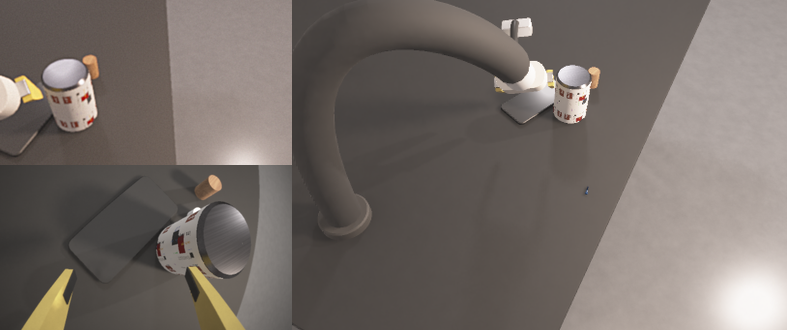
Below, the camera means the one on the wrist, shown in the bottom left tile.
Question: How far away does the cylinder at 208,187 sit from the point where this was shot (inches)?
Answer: 9 in.

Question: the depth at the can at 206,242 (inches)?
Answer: 5 in.

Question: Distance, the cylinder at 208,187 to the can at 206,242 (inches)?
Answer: 6 in.

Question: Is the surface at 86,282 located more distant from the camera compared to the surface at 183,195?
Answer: No.

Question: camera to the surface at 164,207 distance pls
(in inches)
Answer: 9 in.

